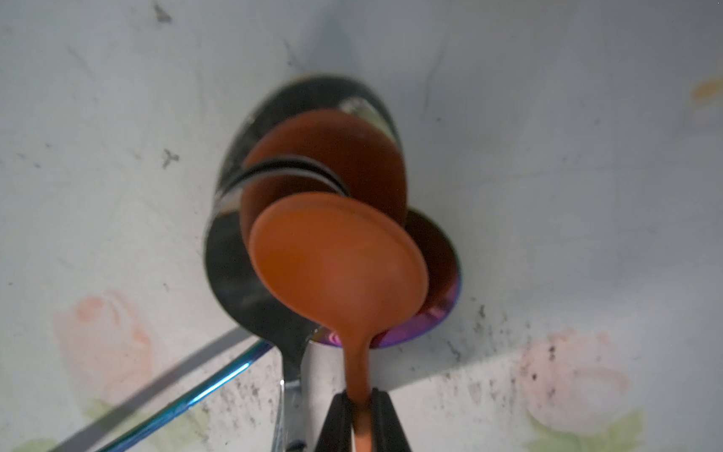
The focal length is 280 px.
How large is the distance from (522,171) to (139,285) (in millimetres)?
120

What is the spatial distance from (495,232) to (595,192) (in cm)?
2.6

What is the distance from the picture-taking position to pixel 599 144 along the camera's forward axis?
0.074 meters

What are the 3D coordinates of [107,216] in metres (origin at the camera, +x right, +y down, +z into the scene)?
(-0.077, -0.003, 0.084)

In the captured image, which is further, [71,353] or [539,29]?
[71,353]

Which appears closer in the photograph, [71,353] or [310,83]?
[310,83]

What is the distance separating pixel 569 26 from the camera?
6.7cm

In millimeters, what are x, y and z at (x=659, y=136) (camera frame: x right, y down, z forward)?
(73, -20, 73)

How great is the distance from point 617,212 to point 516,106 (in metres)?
0.039

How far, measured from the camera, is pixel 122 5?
0.225 ft

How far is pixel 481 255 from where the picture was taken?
0.083 metres

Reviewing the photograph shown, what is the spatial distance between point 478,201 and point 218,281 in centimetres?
7.2

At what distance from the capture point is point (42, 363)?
0.332 ft

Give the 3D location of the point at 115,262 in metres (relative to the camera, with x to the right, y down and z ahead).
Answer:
(-0.079, 0.011, 0.088)

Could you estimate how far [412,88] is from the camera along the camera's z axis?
72 millimetres

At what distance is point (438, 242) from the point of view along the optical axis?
0.081m

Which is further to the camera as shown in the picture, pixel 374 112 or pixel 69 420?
pixel 69 420

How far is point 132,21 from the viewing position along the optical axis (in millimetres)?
69

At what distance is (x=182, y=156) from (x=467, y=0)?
0.080m

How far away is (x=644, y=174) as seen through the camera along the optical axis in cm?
7.6

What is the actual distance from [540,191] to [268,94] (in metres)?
0.075
